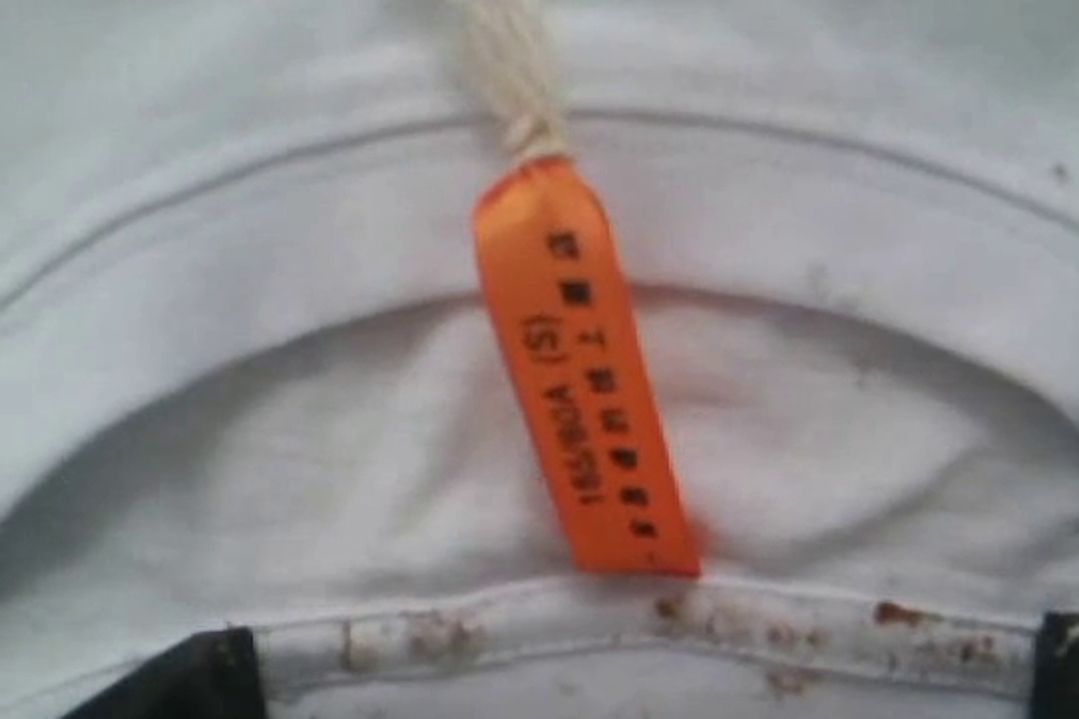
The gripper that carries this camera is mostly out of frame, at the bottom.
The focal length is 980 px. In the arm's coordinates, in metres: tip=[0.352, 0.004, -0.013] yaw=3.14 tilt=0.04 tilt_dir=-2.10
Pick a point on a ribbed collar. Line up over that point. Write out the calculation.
Ribbed collar: at (659, 680)
Where the gripper would land: (646, 688)
Error right in the picture ~ 0.002 m
Error up in the picture ~ 0.001 m
Picture right, in the arm's axes = (cos(yaw), sin(yaw)) = (cos(3.14), sin(3.14)) = (-1.000, 0.002)
Picture up, in the arm's axes = (-sin(yaw), cos(yaw)) = (-0.002, -1.000)
Move = error right * picture right + error up * picture up = 0.002 * (-1.000, 0.002) + 0.001 * (-0.002, -1.000) = (-0.002, -0.001) m
Goal = tip + move = (0.352, 0.004) + (-0.002, -0.001) = (0.350, 0.003) m
Length of the move = sqrt((-0.002)**2 + (-0.001)**2) = 0.002 m
Lined up before moving (within 0.02 m)? 0.002 < 0.02, so yes
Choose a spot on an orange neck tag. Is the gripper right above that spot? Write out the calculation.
Orange neck tag: at (584, 367)
Where the gripper would land: (646, 688)
Error right in the picture ~ -0.007 m
Error up in the picture ~ 0.044 m
Picture right, in the arm's axes = (cos(yaw), sin(yaw)) = (cos(3.14), sin(3.14)) = (-1.000, 0.002)
Picture up, in the arm's axes = (-sin(yaw), cos(yaw)) = (-0.002, -1.000)
Move = error right * picture right + error up * picture up = -0.007 * (-1.000, 0.002) + 0.044 * (-0.002, -1.000) = (0.007, -0.044) m
Goal = tip + move = (0.352, 0.004) + (0.007, -0.044) = (0.359, -0.040) m
Length of the move = sqrt(0.007**2 + (-0.044)**2) = 0.045 m
Lined up (within 0.02 m)? 0.045 >= 0.02, so no
